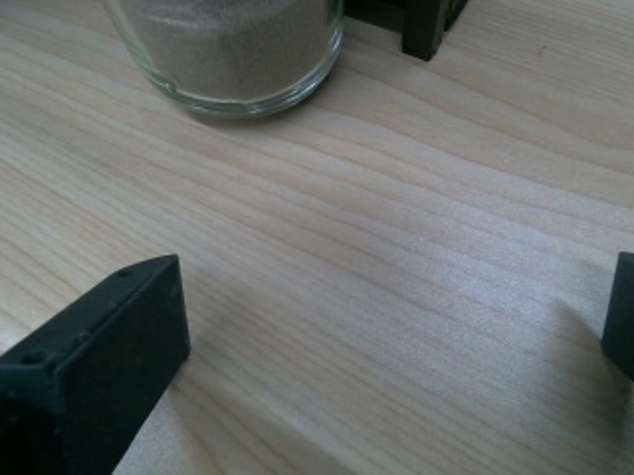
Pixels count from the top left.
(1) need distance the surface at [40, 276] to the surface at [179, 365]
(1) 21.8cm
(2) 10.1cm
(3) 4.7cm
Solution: (3) 4.7cm
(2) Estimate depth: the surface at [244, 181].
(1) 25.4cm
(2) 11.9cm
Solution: (2) 11.9cm
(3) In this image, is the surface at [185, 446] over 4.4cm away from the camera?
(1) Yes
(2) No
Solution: (1) Yes
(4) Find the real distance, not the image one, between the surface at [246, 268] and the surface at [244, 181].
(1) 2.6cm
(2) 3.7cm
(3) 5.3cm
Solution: (1) 2.6cm
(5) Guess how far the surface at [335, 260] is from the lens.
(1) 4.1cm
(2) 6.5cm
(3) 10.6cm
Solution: (3) 10.6cm
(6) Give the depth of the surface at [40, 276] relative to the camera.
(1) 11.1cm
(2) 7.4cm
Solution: (1) 11.1cm
